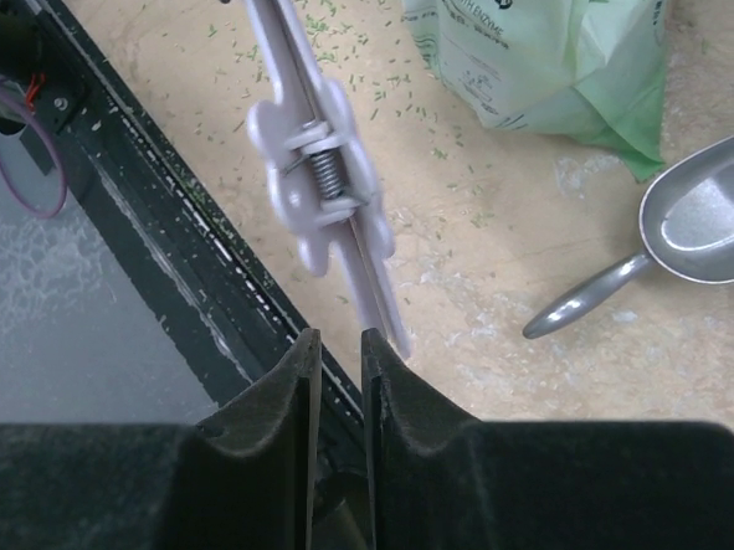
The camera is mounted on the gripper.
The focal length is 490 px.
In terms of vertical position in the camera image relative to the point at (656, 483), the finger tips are further up.
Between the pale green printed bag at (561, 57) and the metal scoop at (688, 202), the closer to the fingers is the pale green printed bag.
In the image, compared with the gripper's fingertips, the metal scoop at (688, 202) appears higher.
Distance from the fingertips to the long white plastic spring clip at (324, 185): 49 mm.
